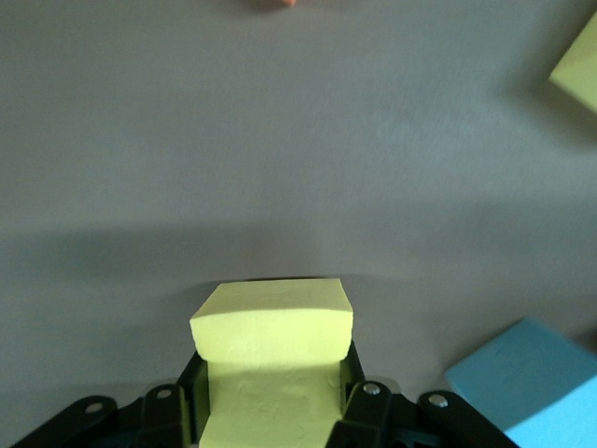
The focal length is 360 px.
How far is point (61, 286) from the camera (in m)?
0.213
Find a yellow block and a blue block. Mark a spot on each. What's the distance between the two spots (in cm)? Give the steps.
Yellow block: at (272, 340), depth ≈ 13.1 cm
Blue block: at (529, 380), depth ≈ 17.6 cm
Difference in the image plane ≈ 12.7 cm
Depth difference = 17.6 − 13.1 = 4.5 cm
Total distance = √(difference in the image plane² + depth difference²) = √(12.7² + 4.5²) = 13.5 cm
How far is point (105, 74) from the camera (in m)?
0.200
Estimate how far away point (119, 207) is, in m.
0.208
